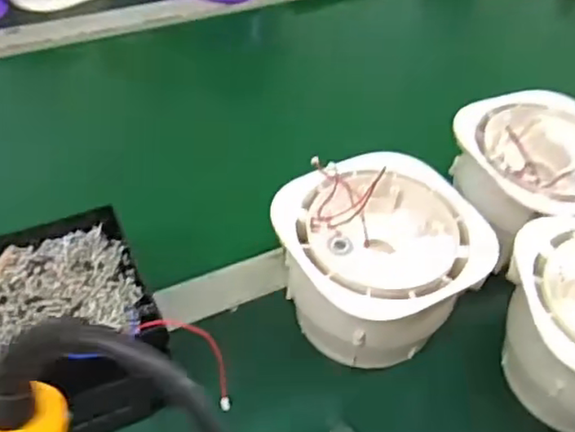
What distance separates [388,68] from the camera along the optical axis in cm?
107.3

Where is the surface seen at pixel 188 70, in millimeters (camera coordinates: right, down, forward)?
(-169, -249, 1105)

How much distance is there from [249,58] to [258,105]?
83 mm

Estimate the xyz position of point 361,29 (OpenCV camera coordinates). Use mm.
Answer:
(125, -313, 1070)

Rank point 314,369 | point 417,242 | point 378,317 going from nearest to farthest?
point 378,317, point 417,242, point 314,369

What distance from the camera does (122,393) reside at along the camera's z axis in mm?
423

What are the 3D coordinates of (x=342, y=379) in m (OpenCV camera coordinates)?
(0.047, 0.138, 0.535)

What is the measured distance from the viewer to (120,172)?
43.77 inches

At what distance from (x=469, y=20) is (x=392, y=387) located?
27.38 inches

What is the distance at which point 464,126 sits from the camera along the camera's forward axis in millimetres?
530

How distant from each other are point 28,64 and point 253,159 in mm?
395

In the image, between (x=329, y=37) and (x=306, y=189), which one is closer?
(x=306, y=189)

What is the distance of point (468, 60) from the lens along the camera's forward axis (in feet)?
3.35

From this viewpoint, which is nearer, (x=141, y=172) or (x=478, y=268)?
(x=478, y=268)

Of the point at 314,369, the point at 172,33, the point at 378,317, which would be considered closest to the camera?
the point at 378,317

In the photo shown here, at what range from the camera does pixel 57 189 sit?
107.0 centimetres

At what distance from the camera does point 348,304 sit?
16.22 inches

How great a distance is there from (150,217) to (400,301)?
799mm

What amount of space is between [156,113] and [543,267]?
32.28 inches

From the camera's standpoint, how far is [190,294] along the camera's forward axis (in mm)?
509

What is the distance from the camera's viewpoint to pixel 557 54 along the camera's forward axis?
987mm

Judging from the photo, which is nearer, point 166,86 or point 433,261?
point 433,261

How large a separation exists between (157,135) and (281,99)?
22.7 cm
